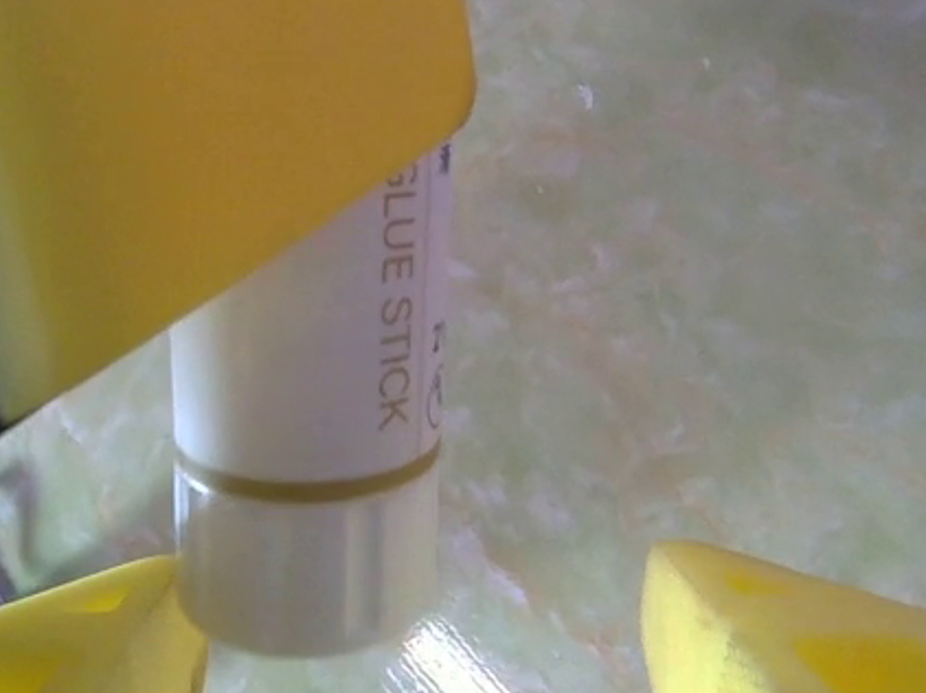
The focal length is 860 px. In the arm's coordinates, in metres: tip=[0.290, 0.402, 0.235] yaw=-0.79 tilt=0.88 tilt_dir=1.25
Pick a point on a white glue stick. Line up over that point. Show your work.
White glue stick: at (306, 371)
Spot straight below the gripper: (423, 588)
Gap right in the picture: about 0.008 m (measured parallel to the ground, though from here the point appears left of the landing spot)
Gap up in the picture: about 0.018 m
Picture right, in the arm's axes = (cos(yaw), sin(yaw)) = (cos(-0.79), sin(-0.79)) = (0.704, -0.710)
Picture up, in the arm's axes = (-sin(yaw), cos(yaw)) = (0.710, 0.704)
Move = gap right * picture right + gap up * picture up = 0.008 * (0.704, -0.710) + 0.018 * (0.710, 0.704) = (0.018, 0.007) m
Target = tip + move = (0.290, 0.402) + (0.018, 0.007) = (0.308, 0.409) m
Length of the move = sqrt(0.018^2 + 0.007^2) = 0.019 m
Lined up already (within 0.02 m)? 0.019 < 0.02, so yes
